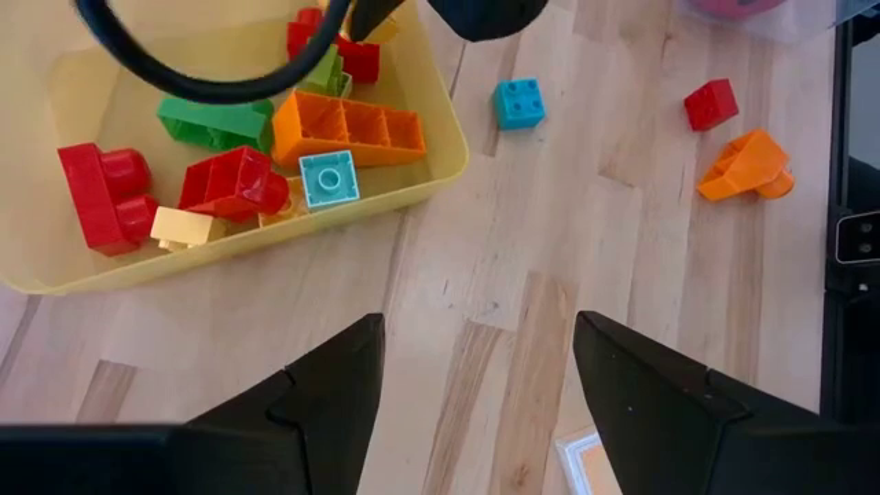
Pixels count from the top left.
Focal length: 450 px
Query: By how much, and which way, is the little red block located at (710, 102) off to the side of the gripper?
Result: 21.4 centimeters to the right.
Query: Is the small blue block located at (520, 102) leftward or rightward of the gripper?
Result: Right.
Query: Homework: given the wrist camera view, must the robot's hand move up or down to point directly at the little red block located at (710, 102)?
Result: Up.
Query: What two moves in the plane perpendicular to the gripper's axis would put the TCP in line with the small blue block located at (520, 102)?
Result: 4.8 centimeters to the right, 4.7 centimeters up.
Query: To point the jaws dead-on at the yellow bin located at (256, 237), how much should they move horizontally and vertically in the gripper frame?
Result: 12.6 centimeters to the left, 2.9 centimeters down.
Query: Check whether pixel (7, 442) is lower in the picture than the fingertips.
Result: Yes.
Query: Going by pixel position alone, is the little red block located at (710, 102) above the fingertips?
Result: Yes.
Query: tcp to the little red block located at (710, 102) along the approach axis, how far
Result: 29.8 centimeters.
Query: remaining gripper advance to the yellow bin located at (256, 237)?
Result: 16.2 centimeters.
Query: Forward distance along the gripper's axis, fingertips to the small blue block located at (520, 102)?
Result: 26.6 centimeters.
